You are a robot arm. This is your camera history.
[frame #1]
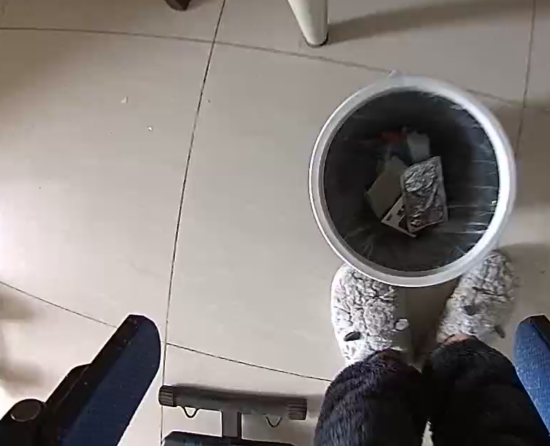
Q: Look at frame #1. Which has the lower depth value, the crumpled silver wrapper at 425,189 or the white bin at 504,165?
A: The white bin
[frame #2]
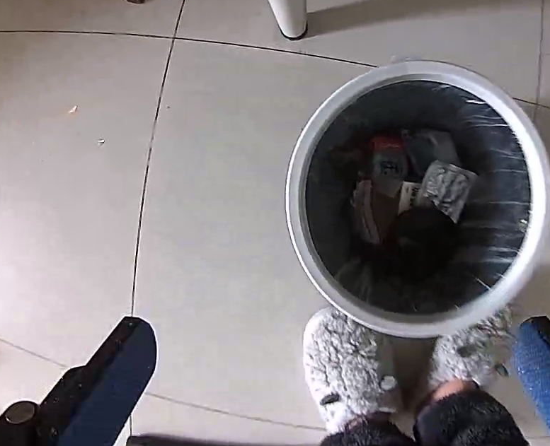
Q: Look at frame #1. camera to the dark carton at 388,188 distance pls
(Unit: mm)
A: About 615mm
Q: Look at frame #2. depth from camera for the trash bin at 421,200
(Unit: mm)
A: About 462mm
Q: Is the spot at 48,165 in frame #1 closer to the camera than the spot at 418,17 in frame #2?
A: Nope
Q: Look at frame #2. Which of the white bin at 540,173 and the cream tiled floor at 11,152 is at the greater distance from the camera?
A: The cream tiled floor
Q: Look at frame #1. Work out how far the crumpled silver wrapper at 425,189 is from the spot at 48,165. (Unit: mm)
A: About 734mm
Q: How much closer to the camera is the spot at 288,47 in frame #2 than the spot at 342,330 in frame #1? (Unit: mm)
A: 95mm
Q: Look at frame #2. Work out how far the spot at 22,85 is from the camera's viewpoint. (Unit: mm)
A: About 661mm
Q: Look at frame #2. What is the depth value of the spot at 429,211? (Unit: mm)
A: About 466mm
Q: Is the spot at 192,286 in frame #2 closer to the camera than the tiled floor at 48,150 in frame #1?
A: Yep
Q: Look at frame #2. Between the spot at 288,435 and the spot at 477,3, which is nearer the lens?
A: The spot at 477,3
